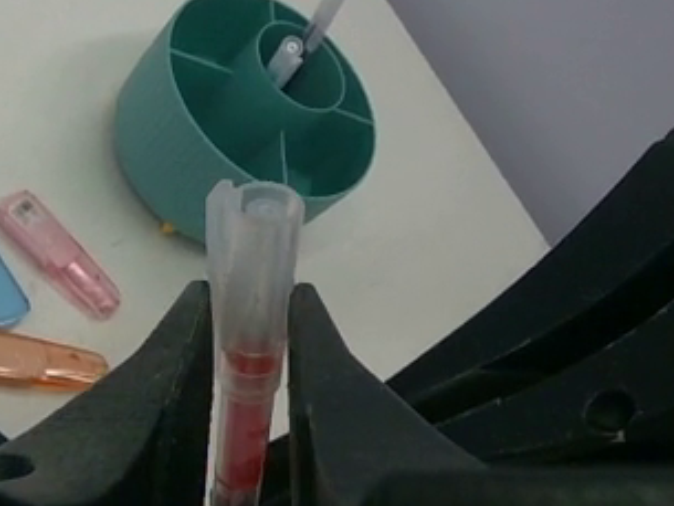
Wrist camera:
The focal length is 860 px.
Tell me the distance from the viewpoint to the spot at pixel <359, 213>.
65.1 cm
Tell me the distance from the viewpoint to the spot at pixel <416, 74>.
78.1 cm
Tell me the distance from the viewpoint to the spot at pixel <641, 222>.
17.6 cm
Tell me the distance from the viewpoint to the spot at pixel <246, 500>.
17.3 cm
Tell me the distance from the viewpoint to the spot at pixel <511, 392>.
18.0 cm
